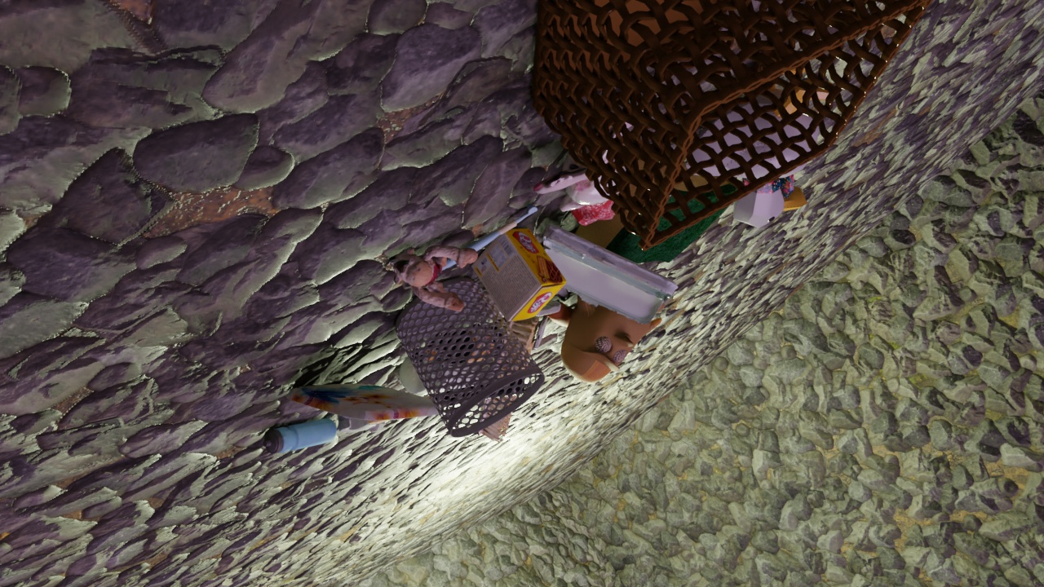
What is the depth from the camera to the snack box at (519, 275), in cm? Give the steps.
Opposite edges: (490, 242), (538, 314)
True size across the line of sight: about 12.3 cm
Size in the image = sqrt((538 - 490)^2 + (314 - 242)^2) = 87 px
Focal length: about 750 px
Depth = focal length * true size / size in the image = 750 * 12.3 / 87 = 106.0 cm
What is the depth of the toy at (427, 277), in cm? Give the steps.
Opposite edges: (390, 262), (474, 262)
True size across the line of sight: about 10.5 cm
Size in the image = 474 - 390 = 84 px
Depth = focal length * true size / size in the image = 750 * 10.5 / 84 = 93.8 cm
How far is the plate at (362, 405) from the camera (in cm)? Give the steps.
Opposite edges: (290, 394), (437, 412)
True size across the line of sight: about 21.5 cm
Size in the image = sqrt((437 - 290)^2 + (412 - 394)^2) = 148 px
Depth = focal length * true size / size in the image = 750 * 21.5 / 148 = 109.0 cm
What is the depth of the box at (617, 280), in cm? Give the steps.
Opposite edges: (542, 236), (668, 299)
True size across the line of sight: about 21.2 cm
Size in the image = sqrt((668 - 542)^2 + (299 - 236)^2) = 141 px
Depth = focal length * true size / size in the image = 750 * 21.2 / 141 = 112.8 cm
